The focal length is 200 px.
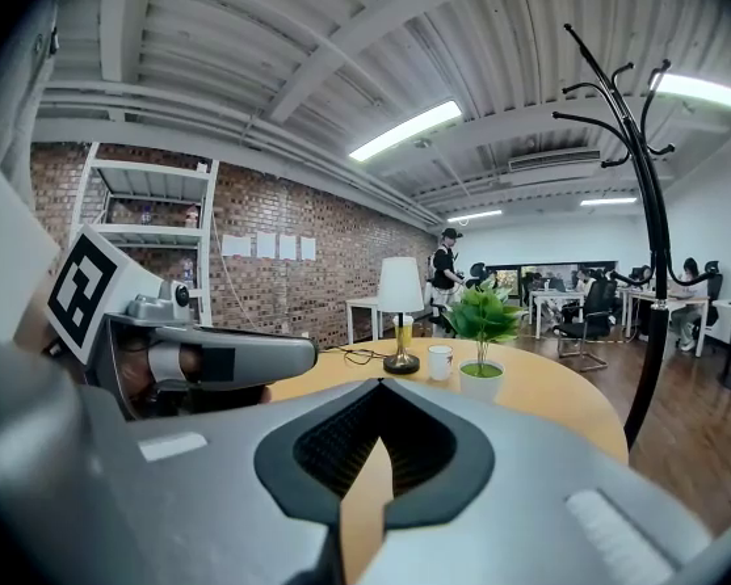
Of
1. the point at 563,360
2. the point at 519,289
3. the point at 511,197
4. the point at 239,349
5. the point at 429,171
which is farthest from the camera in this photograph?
the point at 519,289

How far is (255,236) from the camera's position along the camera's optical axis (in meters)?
2.006

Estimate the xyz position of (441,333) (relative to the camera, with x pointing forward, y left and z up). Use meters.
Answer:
(2.654, -1.062, -0.592)

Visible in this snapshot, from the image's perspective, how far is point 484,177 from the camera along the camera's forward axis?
2742mm

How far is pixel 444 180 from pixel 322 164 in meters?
2.386

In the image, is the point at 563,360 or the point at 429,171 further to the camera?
the point at 429,171

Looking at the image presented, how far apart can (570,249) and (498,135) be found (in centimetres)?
354.9

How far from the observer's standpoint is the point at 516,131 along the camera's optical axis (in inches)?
56.12

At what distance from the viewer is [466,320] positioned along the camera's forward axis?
1.285ft

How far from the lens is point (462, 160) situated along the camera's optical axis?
2.574 m

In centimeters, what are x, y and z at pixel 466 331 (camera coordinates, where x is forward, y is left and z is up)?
(38.9, -21.4, -8.5)

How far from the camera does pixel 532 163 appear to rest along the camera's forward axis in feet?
6.167

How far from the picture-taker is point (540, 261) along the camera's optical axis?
3.649 meters

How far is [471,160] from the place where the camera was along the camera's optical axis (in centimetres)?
253.2

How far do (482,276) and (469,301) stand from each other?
6.627 feet

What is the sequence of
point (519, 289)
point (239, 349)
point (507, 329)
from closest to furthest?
point (239, 349)
point (507, 329)
point (519, 289)

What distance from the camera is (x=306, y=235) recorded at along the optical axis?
8.091 feet

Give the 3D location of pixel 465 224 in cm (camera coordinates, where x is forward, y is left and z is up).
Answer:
(443.4, -247.2, 168.8)

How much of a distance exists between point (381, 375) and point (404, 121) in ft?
5.964

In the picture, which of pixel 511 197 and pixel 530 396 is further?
pixel 511 197

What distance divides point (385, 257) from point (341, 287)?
1183 mm

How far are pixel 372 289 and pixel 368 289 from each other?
91 millimetres

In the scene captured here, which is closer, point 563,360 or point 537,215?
point 563,360
